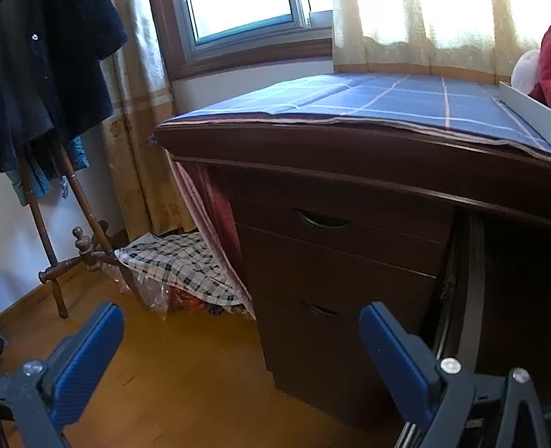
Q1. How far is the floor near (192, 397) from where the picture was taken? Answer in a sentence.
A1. The distance from the camera to the floor near (192, 397) is 71.5 cm.

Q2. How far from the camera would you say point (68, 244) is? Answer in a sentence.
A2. Point (68, 244) is at a depth of 115.3 cm.

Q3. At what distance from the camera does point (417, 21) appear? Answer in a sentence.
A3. Point (417, 21) lies at roughly 54.4 cm from the camera.

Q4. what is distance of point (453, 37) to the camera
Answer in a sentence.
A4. The photo places point (453, 37) at a depth of 52.0 cm.

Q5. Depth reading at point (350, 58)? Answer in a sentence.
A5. The estimated depth of point (350, 58) from the camera is 71.3 cm.

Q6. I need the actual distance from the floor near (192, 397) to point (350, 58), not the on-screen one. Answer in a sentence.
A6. From the floor near (192, 397) to point (350, 58) it is 106.6 cm.

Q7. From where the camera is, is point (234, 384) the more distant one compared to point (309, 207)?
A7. Yes.

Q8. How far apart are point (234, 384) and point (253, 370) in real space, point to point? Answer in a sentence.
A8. Taking depth into account, point (234, 384) and point (253, 370) are 7.2 cm apart.

